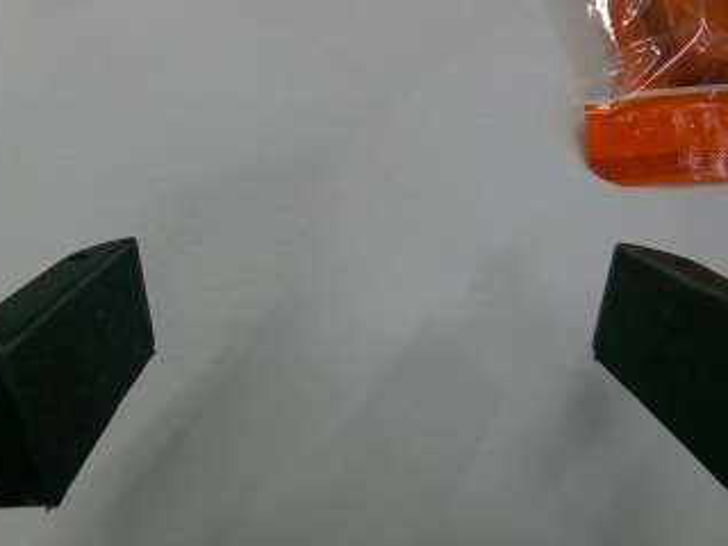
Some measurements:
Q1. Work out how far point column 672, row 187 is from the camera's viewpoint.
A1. 14.6 cm

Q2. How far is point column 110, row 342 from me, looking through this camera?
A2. 8.1 cm

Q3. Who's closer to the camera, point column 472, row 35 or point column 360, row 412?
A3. Point column 360, row 412

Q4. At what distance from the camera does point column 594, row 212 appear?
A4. 14.2 cm

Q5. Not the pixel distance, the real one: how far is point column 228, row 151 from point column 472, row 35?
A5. 9.4 cm

